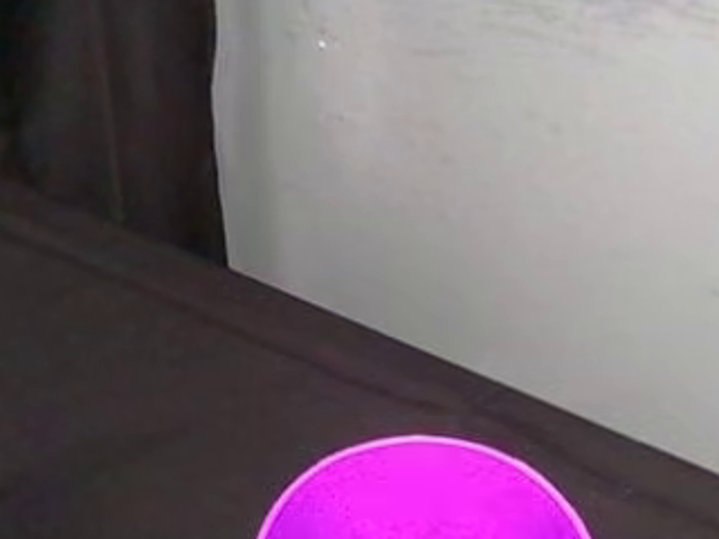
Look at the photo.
Of point <428, 115> and point <144, 335>, the one farther from the camera is point <428, 115>.
Point <308, 212> sits 36.3 in from the camera.
From point <428, 115> to point <308, 212> it is 7.7 in.
The camera sees point <335, 470> at a depth of 6.5 in.
The z-distance from the camera to point <468, 501> is 6.6 in.
The vector from point <144, 335> to point <335, 470> has a length of 14.8 in.
The vector from point <468, 501> to point <106, 149> has a length of 29.6 in.
Measured from the camera, point <133, 21> is 31.4 in away.
